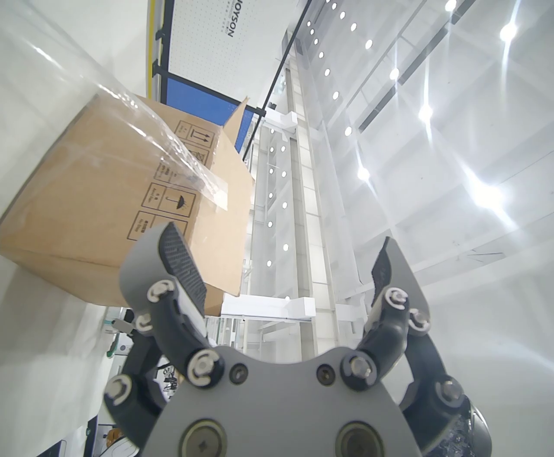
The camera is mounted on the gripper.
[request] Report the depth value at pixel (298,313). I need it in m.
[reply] roughly 6.743 m
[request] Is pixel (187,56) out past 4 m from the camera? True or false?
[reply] false
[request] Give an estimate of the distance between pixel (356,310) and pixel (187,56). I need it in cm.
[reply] roughly 724.0 cm
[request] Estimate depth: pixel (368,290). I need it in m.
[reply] roughly 6.345 m
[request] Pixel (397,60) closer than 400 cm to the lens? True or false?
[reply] false
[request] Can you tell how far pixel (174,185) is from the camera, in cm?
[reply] roughly 23.5 cm
